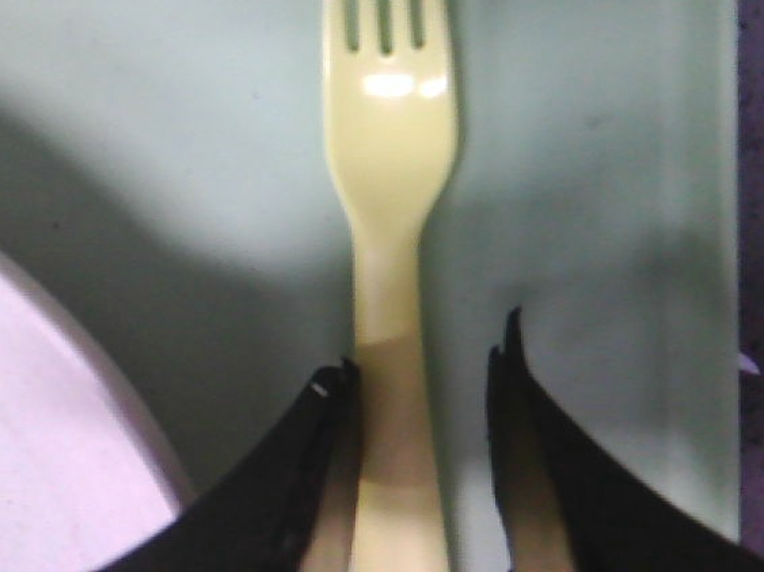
Taken left-right from the claw, the yellow fork seen at (388,98) is located 6 mm to the left.
The tool-frame vertical offset from the gripper line to the yellow fork seen at (388,98) comes out to 51 mm up.
For the fingertips to be even with the yellow fork seen at (388,98), the arm must advance 25 mm.
